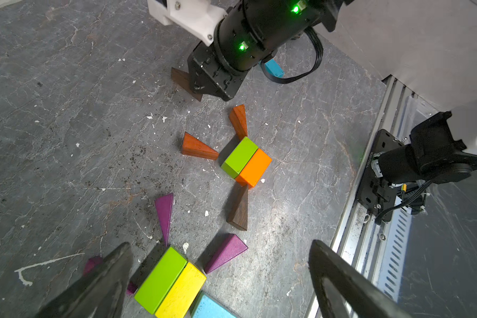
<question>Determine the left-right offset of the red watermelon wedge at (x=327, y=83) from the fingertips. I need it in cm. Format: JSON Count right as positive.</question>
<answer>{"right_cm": null}</answer>
<question>At which pixel can you see a brown wedge, and how far away, in cm? Format: JSON</question>
<answer>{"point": [240, 210], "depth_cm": 25.7}</answer>
